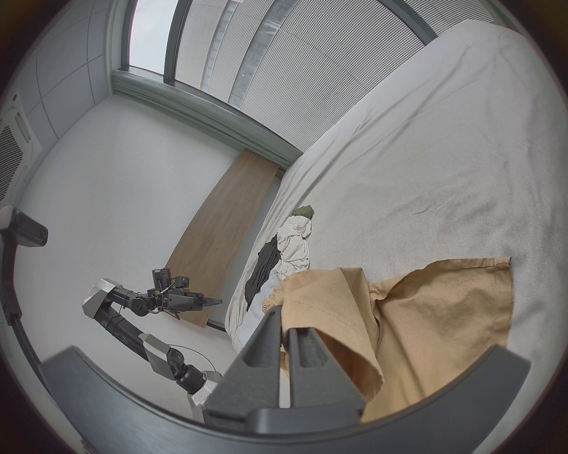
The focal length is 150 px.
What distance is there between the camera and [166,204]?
0.986 m

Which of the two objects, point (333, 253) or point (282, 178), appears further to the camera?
point (282, 178)

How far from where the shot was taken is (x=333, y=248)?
386 mm

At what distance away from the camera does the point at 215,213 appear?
3.531ft

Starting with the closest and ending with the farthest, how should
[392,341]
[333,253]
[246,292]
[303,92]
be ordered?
[392,341] < [333,253] < [246,292] < [303,92]

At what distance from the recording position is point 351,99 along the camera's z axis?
2.743 feet

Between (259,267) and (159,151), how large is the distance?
136.2cm

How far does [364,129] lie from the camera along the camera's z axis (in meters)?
0.508

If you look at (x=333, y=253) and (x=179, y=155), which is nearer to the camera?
(x=333, y=253)

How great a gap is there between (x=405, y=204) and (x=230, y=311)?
949 mm

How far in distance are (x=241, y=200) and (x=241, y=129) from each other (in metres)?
0.638

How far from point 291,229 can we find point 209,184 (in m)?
0.976

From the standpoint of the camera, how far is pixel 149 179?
0.958 meters

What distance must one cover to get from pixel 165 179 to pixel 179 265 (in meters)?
0.710

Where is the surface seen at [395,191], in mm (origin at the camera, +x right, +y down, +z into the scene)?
(240, -77, 280)

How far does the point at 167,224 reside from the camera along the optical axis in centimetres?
95.5

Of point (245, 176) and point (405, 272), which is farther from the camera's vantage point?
point (245, 176)

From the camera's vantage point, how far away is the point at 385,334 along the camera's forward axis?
17.0 cm

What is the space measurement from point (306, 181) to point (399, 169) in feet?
1.823

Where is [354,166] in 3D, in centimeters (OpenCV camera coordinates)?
(23.9, -20.7, 46.9)

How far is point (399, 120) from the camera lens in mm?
342

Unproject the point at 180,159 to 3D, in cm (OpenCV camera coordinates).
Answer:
(-90.2, -59.4, 112.5)

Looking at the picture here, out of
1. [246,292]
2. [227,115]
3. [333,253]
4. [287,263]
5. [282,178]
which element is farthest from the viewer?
[282,178]
